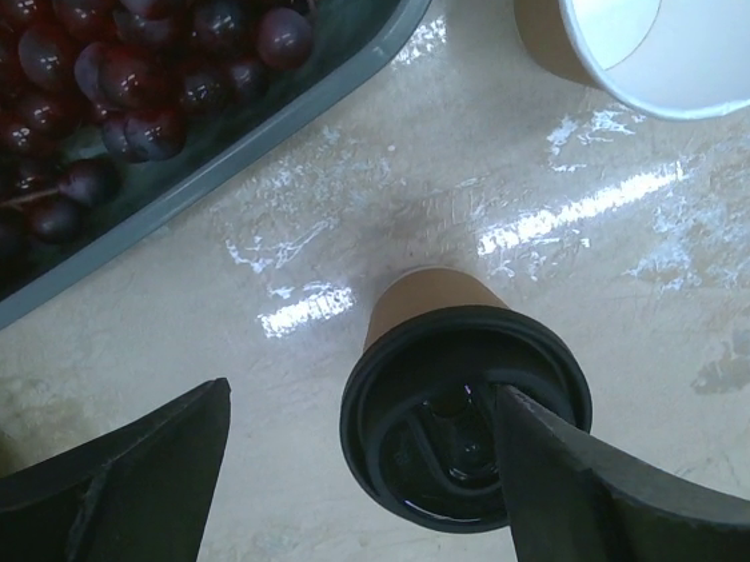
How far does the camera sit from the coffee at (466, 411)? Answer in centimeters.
16.8 cm
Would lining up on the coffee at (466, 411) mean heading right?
yes
